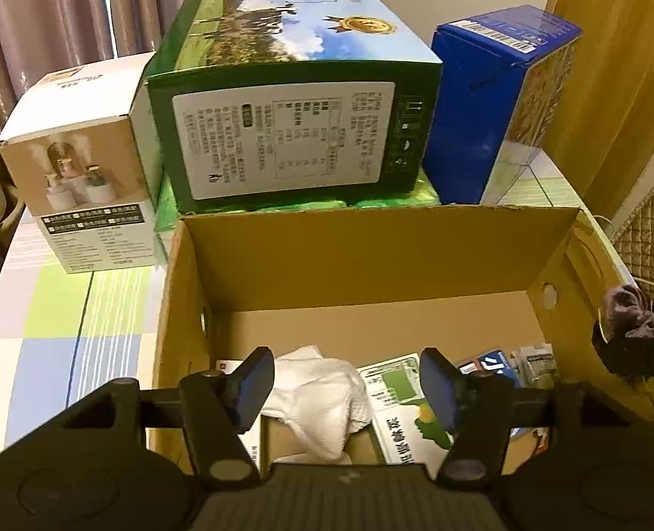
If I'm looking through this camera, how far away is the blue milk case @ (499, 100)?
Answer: around 306 mm
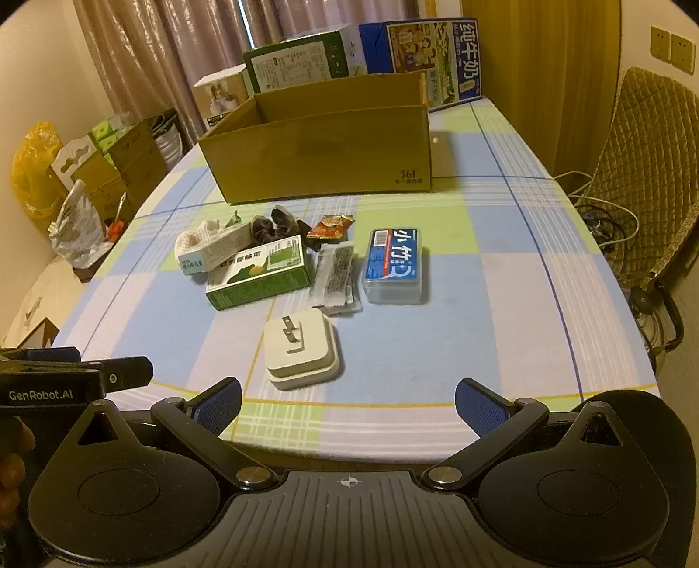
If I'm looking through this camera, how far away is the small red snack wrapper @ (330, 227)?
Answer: around 386 mm
